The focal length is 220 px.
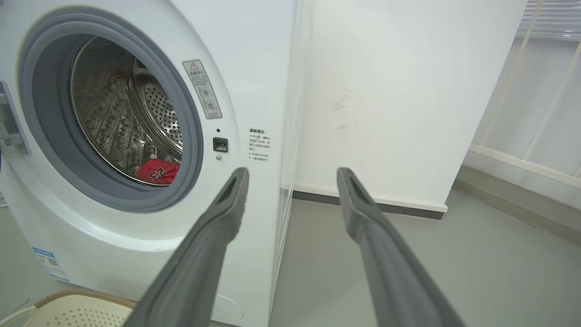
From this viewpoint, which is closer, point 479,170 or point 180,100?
point 180,100

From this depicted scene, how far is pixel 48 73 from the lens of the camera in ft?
1.215

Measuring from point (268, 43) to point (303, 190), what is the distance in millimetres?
845

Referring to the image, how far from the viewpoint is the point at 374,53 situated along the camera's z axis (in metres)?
0.794

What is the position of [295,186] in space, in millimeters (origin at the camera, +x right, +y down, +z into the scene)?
(27, 118, 1046)

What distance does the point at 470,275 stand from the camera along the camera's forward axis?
738 mm

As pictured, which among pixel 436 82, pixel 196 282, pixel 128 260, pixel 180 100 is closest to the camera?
pixel 196 282

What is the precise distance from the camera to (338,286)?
0.673 meters

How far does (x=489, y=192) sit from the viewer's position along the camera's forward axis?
3.774 feet

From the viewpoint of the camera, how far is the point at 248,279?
44.4 centimetres

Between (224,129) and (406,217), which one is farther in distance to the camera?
(406,217)

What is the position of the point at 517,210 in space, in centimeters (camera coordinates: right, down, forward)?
(112.7, 24.4, 105.0)

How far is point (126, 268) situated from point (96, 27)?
0.473 m

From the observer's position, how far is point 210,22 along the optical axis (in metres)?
0.259

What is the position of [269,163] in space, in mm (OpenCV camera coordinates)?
(-29, 3, 327)

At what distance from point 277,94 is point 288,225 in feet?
2.330

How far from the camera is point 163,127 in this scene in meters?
0.776

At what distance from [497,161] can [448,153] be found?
723mm

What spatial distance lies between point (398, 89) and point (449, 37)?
0.737 feet

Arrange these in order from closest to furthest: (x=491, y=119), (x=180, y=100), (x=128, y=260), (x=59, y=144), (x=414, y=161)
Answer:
(x=180, y=100), (x=59, y=144), (x=128, y=260), (x=414, y=161), (x=491, y=119)

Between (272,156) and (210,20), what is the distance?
18.4 centimetres

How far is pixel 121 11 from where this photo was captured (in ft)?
0.924
